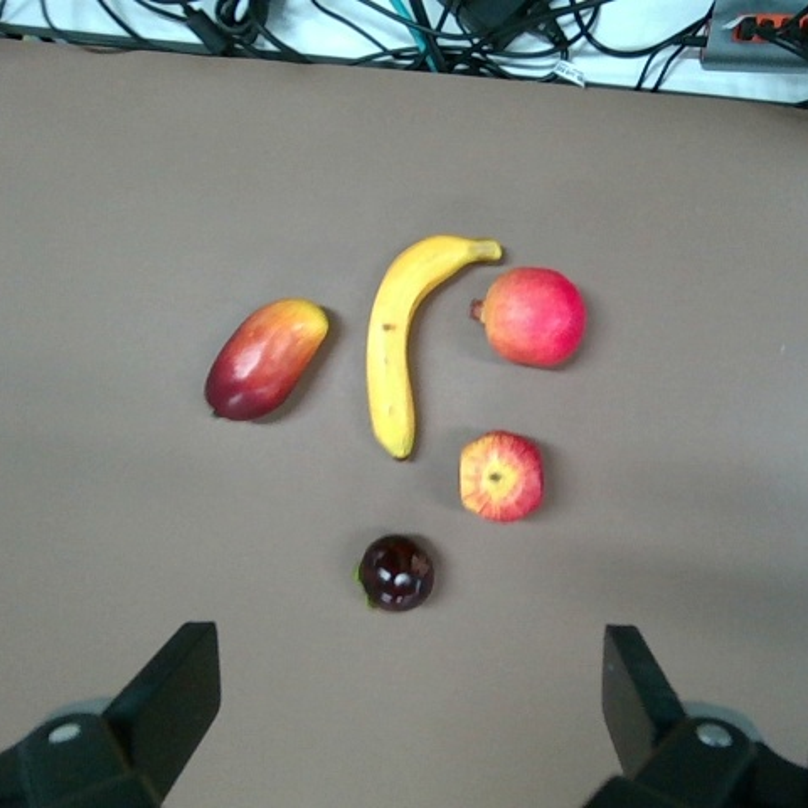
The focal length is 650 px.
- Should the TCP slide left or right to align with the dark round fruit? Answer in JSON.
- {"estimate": "left"}
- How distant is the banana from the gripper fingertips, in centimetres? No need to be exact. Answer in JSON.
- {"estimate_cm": 40}
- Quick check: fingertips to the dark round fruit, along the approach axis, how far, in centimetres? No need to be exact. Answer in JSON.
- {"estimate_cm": 33}
